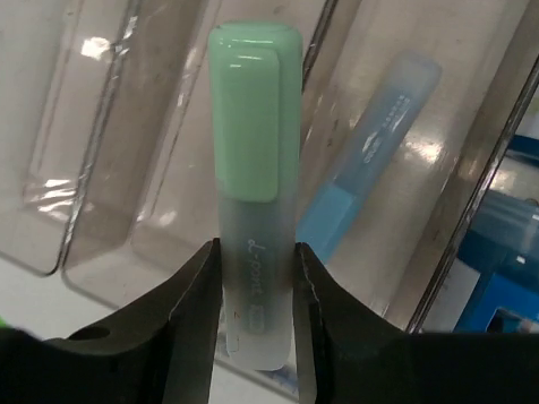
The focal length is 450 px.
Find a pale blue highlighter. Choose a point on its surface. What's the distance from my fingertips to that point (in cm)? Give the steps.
Where the fingertips would meet: at (258, 253), depth ≈ 14.9 cm
Pale blue highlighter: at (411, 78), depth ≈ 22.1 cm
Forward = object depth − fingertip depth = 22.1 − 14.9 = 7.2 cm
Right of the fingertips ≈ 7.3 cm
Down from the fingertips ≈ -7.9 cm
Distance = √(forward² + right² + down²) = √(7.2² + 7.3² + (-7.9)²) = 12.9 cm
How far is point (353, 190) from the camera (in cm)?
21.8
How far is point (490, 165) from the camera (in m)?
0.163
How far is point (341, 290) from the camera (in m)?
0.101
